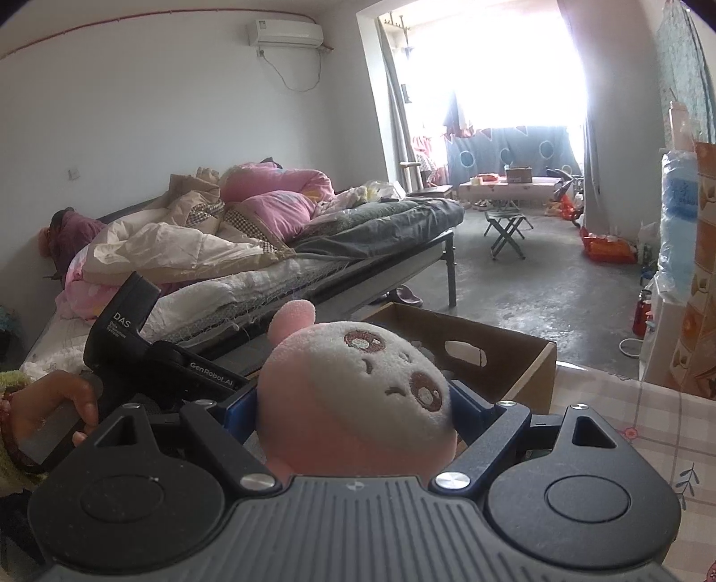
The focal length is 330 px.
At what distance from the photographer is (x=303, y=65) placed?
2.75 meters

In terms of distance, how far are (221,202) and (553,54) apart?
134.98 inches

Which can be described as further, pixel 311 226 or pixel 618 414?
pixel 311 226

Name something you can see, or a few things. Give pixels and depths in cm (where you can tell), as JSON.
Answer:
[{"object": "pink plush toy", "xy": [353, 394], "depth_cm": 9.9}, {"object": "bed", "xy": [268, 241]}]

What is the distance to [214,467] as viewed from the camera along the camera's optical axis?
0.201 ft

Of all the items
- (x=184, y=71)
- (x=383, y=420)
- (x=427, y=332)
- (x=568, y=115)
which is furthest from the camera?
(x=568, y=115)

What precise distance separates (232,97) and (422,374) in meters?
3.14

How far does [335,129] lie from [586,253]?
268.7 centimetres

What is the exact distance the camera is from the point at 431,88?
3166 millimetres

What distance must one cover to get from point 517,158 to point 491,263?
2.08 meters

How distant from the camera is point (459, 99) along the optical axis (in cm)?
309.7

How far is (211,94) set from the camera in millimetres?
2250

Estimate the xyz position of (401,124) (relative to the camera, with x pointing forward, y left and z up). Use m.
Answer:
(3.060, -0.456, 1.868)

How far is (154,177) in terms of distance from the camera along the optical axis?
2.12m

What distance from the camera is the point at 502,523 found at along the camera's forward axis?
4.3 cm

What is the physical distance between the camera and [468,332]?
0.44 metres

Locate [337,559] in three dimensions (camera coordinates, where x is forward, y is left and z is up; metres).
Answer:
(0.038, 0.003, -0.036)

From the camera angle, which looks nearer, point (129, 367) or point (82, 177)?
point (129, 367)
